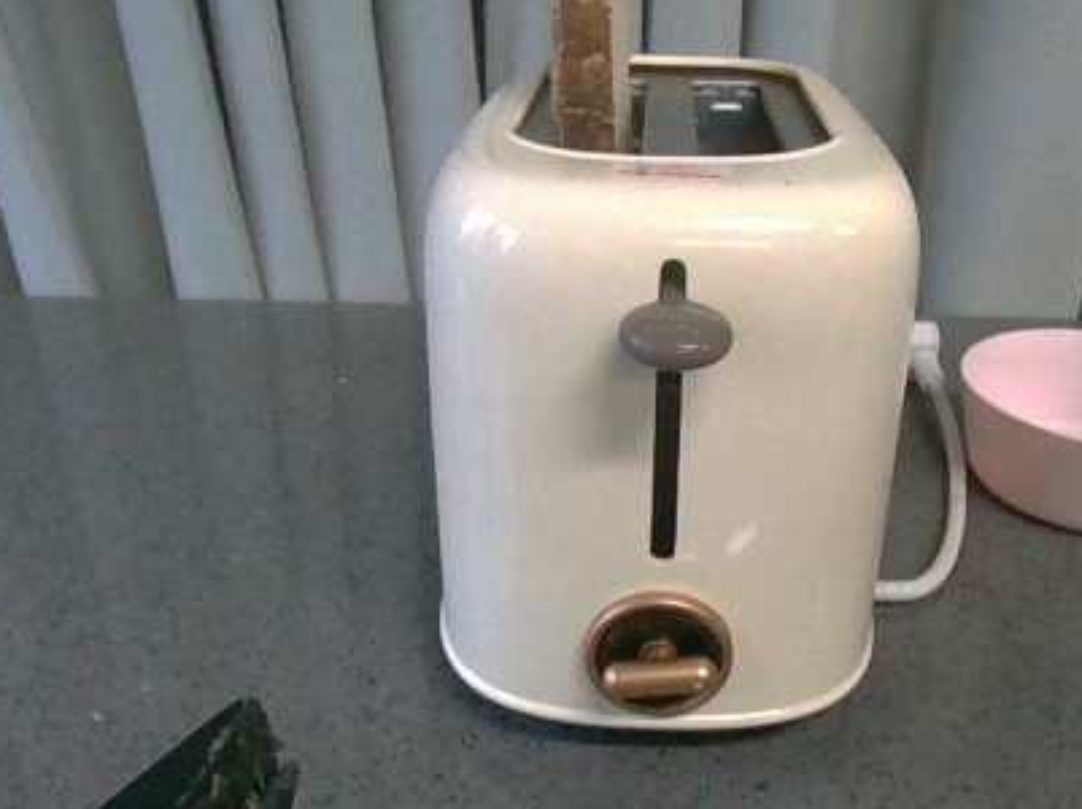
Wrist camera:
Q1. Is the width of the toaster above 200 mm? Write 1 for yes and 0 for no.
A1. 0

